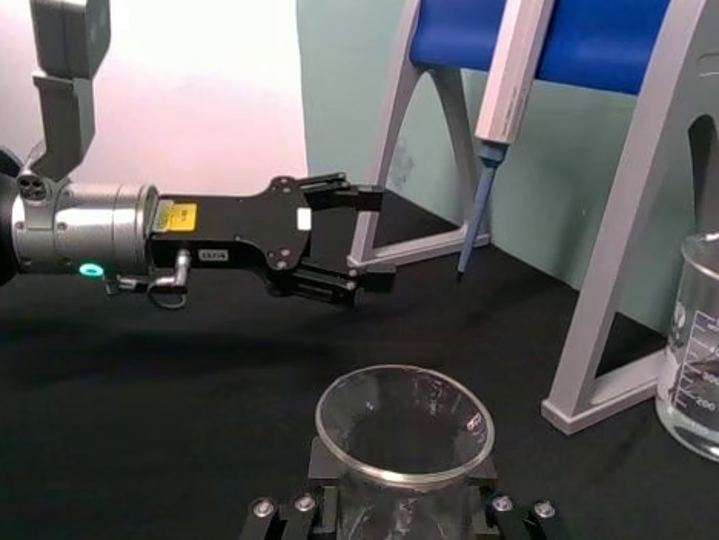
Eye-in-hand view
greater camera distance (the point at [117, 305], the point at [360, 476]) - the point at [117, 305]
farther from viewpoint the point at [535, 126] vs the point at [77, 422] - the point at [535, 126]
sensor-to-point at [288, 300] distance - 557 mm
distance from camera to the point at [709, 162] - 362 mm
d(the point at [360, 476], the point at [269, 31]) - 990 mm
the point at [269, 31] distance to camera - 1016 mm
